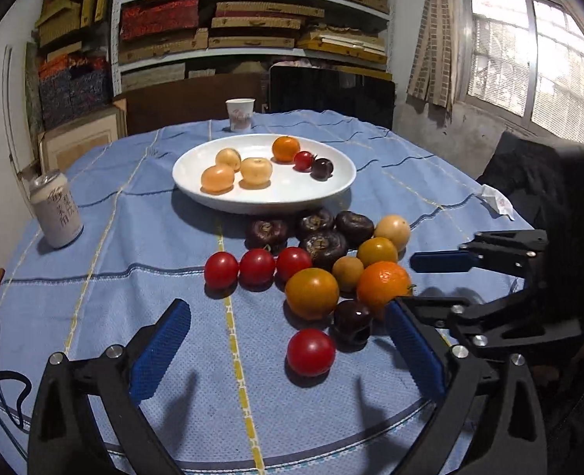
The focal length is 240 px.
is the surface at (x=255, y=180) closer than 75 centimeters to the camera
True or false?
True.

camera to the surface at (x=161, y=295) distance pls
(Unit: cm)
17.6 centimeters.

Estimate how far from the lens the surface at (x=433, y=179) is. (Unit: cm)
39.6 centimeters.

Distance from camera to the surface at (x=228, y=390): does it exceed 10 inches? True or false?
False.

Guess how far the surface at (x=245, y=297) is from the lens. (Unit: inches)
7.4 inches.

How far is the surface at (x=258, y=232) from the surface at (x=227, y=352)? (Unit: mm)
115 millimeters.

